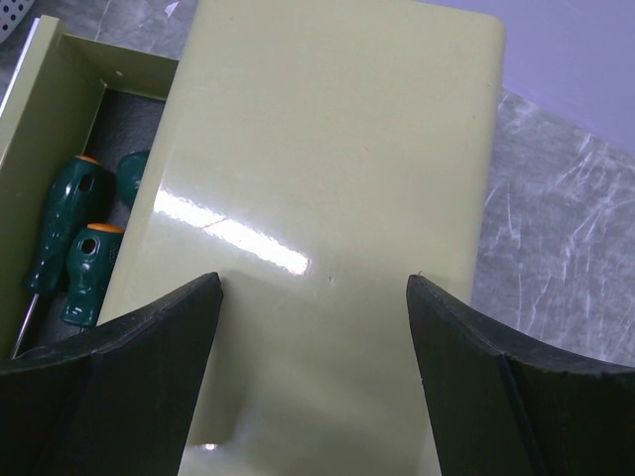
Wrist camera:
In the actual world, the spot at (362, 334) is how far from the spot at (293, 432)?
[a] 0.044 m [b] 0.014 m [c] 0.025 m
[a]
In this picture, how far from the camera is the spot at (362, 334)?
[a] 0.147 m [b] 0.220 m [c] 0.328 m
[a]
Where along the depth axis is the spot at (293, 432), counting from the camera?
[a] 0.283 m [b] 0.101 m [c] 0.142 m [d] 0.200 m
[c]
